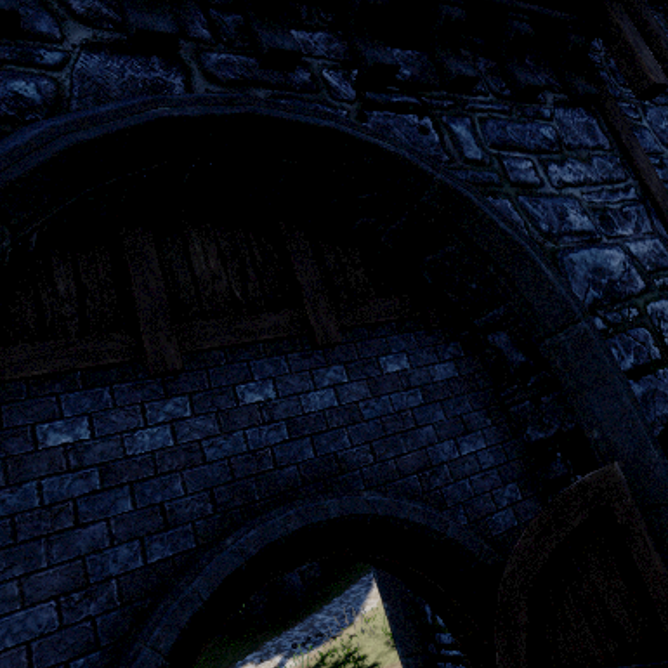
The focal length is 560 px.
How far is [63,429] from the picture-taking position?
11.8ft

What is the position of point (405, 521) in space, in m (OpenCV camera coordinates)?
(0.52, 1.36, 4.21)

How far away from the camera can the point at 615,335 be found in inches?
199

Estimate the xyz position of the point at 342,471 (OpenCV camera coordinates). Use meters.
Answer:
(0.07, 1.05, 4.41)

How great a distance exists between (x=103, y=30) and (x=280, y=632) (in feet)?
65.6

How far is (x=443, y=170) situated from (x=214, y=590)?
3.45m

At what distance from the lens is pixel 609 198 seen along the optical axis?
5.94 metres

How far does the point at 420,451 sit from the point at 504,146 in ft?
10.0

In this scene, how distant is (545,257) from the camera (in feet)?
15.1

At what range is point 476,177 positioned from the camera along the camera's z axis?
5013mm

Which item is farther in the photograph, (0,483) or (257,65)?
(257,65)

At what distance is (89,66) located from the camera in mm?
3551

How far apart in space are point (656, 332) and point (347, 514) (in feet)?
11.5

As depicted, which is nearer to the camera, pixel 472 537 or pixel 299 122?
pixel 299 122

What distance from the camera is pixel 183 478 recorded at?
12.6 feet

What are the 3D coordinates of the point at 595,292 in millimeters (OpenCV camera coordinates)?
(2415, -404, 5172)

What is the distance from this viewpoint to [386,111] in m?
4.78

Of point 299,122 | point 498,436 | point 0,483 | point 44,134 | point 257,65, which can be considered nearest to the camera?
point 44,134

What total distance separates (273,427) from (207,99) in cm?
240

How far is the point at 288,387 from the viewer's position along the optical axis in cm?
446

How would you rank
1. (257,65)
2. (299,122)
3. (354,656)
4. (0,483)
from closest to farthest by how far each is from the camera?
1. (0,483)
2. (299,122)
3. (257,65)
4. (354,656)

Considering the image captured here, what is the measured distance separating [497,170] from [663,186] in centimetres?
261
